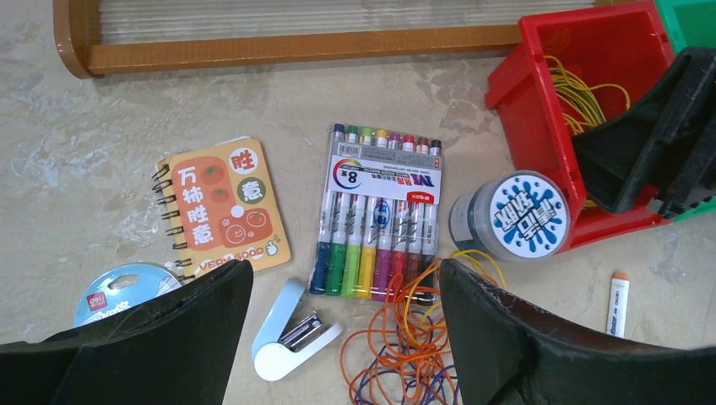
Estimate how much forward motion is left before the fingertips come level with the orange notebook. Reply in plain English.
Close to 12.4 cm.

Do you know how far the fingertips are from the red bin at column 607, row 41? Reply in plain English.
The fingertips are 31.9 cm from the red bin.

From the wrist camera, does the marker pack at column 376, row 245 show up left or right of the gripper? Reply in plain English.
The marker pack? right.

How far would my fingertips travel in a straight line to get to the white stapler? Reply in plain English.
Around 14.3 cm, I'd say.

